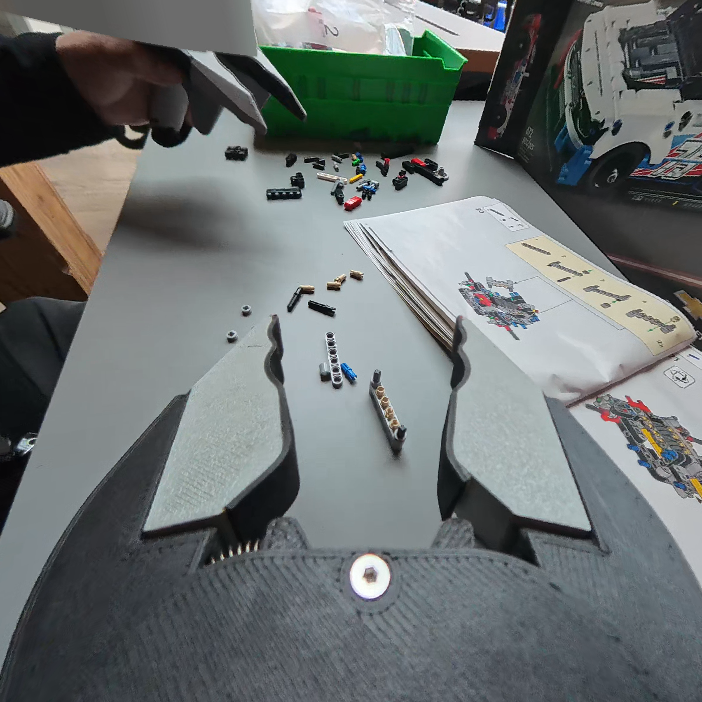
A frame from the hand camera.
Q: I'd like the distance from the camera to the spot at x=133, y=511.
A: 65 millimeters.
Q: Tell me which of the spot at x=427, y=220 and the spot at x=194, y=111 is more distant from the lens.
A: The spot at x=427, y=220.
Q: Tell me which of the spot at x=310, y=120 and the spot at x=179, y=319 sits nearer to the lens.
A: The spot at x=179, y=319.
Q: What's the camera's distance to the spot at x=468, y=509?
A: 68 millimeters.
Q: Give me the range from the camera to the spot at x=158, y=305.
A: 271 millimeters.
